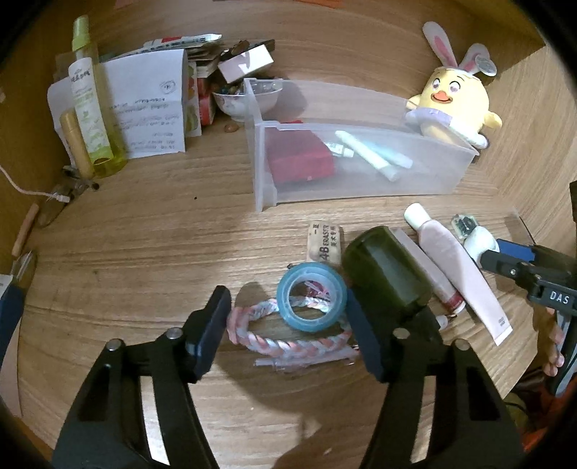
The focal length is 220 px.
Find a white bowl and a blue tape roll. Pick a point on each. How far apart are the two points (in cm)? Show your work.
White bowl: pixel (231, 105), depth ≈ 26.1 cm
Blue tape roll: pixel (319, 272), depth ≈ 11.9 cm
Gap across the image ≈ 21.9 cm
Depth gap = 26.1 - 11.9 = 14.2 cm
Straight-line distance = √(gap across the image² + depth gap²) = √(21.9² + 14.2²) = 26.1 cm
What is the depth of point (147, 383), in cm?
8.8
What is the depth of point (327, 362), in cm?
11.0
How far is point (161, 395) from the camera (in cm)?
4.3
